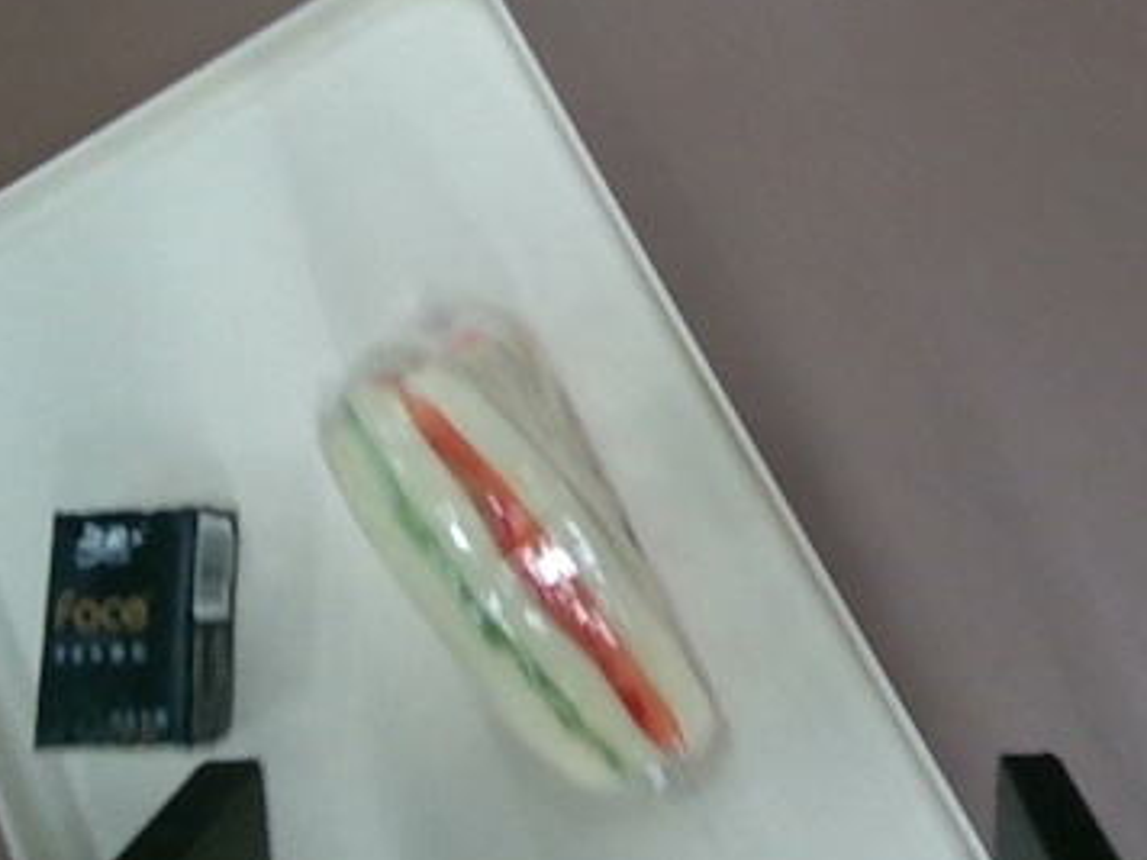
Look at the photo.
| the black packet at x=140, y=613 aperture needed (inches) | 2 |
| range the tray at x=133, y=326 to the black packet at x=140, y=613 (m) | 0.11 |
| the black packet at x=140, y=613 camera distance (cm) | 38 |
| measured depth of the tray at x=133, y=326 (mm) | 434 |
